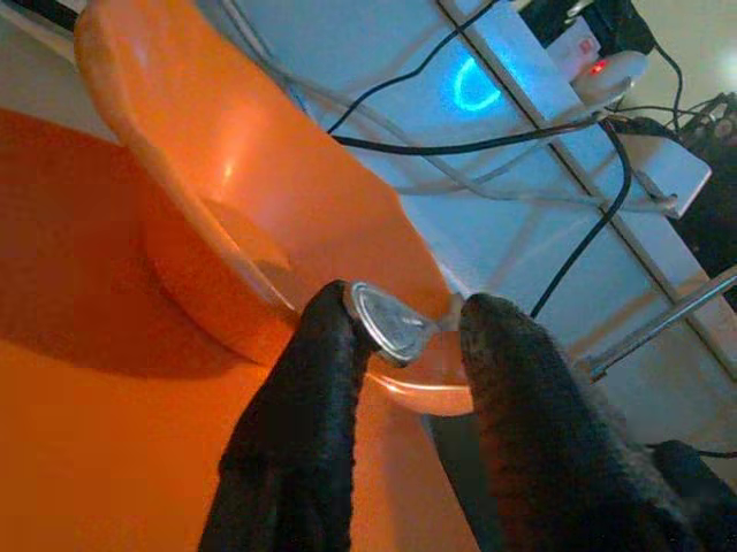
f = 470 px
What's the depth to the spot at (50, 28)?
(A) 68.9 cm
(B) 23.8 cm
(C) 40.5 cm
B

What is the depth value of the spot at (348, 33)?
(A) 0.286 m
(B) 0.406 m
B

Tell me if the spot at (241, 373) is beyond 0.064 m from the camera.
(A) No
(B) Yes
B

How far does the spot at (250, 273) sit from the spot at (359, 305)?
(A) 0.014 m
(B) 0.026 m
B

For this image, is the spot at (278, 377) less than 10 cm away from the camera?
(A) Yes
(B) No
A

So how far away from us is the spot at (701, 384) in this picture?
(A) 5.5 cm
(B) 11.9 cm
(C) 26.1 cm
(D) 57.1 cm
D

